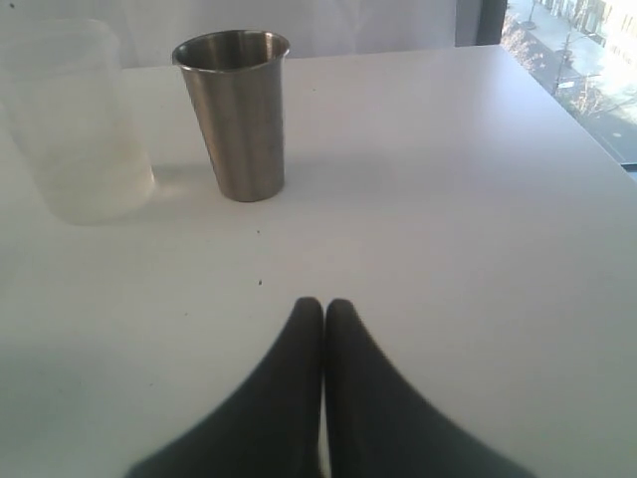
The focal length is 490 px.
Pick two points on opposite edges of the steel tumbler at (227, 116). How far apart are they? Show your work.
Physical size ≈ 13.9 cm
Opposite edges: (225, 195), (231, 30)
Size in pixels = √((231 - 225)² + (195 - 30)²) = 165 px
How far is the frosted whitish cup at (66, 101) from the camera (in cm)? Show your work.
Physical size ≈ 15.8 cm
Opposite edges: (45, 22), (99, 221)
Size in pixels = √((99 - 45)² + (221 - 22)²) = 206 px
Distance from the camera = focal length × physical size / size in pixels = 490 × 15.8 / 206 = 37.6 cm
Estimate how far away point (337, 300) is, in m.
0.305
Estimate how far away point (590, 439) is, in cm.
24.3
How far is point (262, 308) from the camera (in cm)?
32.8
